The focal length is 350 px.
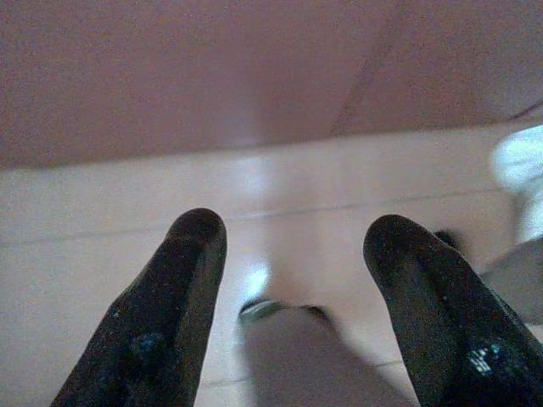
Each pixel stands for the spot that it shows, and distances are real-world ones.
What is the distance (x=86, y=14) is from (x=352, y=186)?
507 mm

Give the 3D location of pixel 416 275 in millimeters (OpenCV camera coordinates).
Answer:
(31, 16, 75)

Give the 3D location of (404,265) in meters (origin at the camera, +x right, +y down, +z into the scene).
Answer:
(0.031, 0.015, 0.081)

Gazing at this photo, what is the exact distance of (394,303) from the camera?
88mm

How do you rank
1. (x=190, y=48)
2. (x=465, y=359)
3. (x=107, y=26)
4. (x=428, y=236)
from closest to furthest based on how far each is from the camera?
(x=465, y=359) → (x=428, y=236) → (x=107, y=26) → (x=190, y=48)

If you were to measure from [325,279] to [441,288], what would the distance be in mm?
596

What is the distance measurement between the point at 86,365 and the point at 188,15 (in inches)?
13.03

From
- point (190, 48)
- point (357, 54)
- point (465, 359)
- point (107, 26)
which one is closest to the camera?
point (465, 359)

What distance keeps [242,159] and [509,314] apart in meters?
0.628

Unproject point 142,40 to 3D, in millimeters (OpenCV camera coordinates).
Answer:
(-132, -161, 342)

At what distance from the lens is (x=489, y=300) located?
0.063m

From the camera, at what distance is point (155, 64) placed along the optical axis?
1.255ft

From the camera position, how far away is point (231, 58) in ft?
1.268

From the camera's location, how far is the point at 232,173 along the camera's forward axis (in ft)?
2.204

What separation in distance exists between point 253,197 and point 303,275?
17.7 cm

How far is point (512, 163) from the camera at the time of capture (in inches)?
27.93

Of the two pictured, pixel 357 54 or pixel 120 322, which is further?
pixel 357 54

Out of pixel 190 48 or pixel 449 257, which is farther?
pixel 190 48

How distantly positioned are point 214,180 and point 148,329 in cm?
62.3

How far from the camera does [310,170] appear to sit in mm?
666

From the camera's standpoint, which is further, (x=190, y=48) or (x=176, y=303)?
(x=190, y=48)

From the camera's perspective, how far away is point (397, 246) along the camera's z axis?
0.285 ft

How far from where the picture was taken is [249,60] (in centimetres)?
39.4
